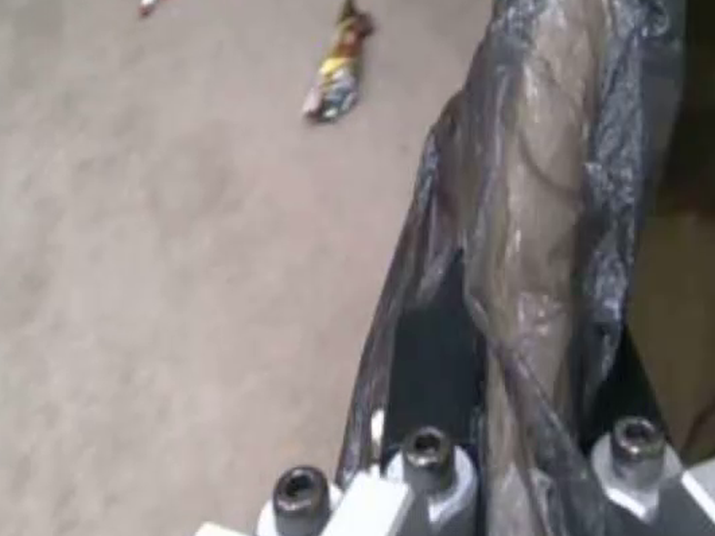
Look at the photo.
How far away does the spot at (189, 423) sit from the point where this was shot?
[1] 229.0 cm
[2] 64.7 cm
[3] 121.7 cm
2
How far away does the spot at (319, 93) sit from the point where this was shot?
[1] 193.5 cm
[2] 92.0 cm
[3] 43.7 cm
2
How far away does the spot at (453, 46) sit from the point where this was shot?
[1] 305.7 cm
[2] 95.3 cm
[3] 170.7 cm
2
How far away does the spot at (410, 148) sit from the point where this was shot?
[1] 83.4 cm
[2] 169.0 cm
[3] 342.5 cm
1
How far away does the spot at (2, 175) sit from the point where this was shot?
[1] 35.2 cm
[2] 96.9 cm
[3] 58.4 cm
2
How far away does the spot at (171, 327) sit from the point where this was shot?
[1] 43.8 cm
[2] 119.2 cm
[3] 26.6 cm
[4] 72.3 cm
4
